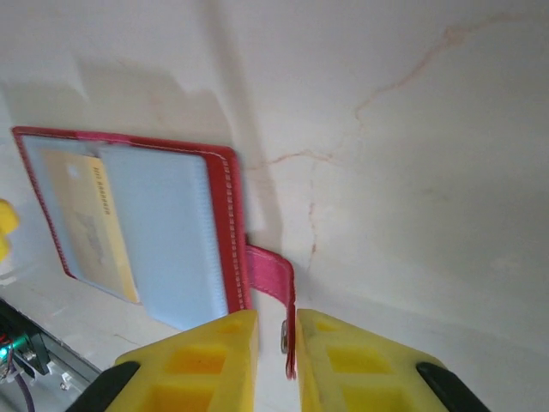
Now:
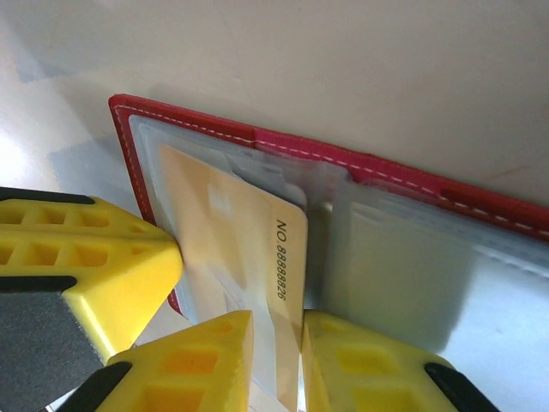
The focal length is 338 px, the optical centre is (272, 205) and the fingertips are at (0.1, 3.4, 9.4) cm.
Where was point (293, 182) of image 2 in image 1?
[90, 150]
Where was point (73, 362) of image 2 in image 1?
out of view
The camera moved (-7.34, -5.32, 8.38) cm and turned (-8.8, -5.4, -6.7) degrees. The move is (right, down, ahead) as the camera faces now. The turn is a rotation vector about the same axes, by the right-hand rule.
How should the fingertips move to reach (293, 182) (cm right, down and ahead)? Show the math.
Same point in image 1: (90, 150)
Lens distortion: small
With the camera's turn undone = (90, 150) rotated by (8.8, 5.4, 6.7) degrees = (133, 79)
Disparity in x = 133 - 293 = -160 px
Pixels from centre = 133 - 272 = -139 px
Depth = (focal length · move right - pixels from centre · move ahead) / disparity = (338 · (-7.34) - (-139) · 8.38) / (-160) = (-2480.92 - (-1164.82)) / (-160) = -1316.1 / (-160) = 8.2 cm
Right of the camera = (x - centre x) · depth / focal length = (293 - 272) · 8.2 / 338 = 0.5 cm
Down from the camera = (y - centre y) · depth / focal length = (182 - 205) · 8.2 / 338 = -0.6 cm
From the fingertips = (right, down, depth) - fingertips = (0.5, -0.6, 8.2) - (0.1, 3.4, 9.4) = (0.4, -4.0, -1.2) cm
Would the fingertips close on that exact spot? no
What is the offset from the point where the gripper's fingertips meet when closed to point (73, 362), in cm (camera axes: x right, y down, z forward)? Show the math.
Same point in image 1: out of view, so can't triangulate
Depth ≈ 10.0 cm
Right of the camera = (x - centre x) · depth / focal length = (73 - 272) · 10.0 / 338 = -5.9 cm
Down from the camera = (y - centre y) · depth / focal length = (362 - 205) · 10.0 / 338 = 4.6 cm
From the fingertips = (right, down, depth) - fingertips = (-5.9, 4.6, 10.0) - (0.1, 3.4, 9.4) = (-6.0, 1.2, 0.6) cm
Would the fingertips close on that exact spot? no
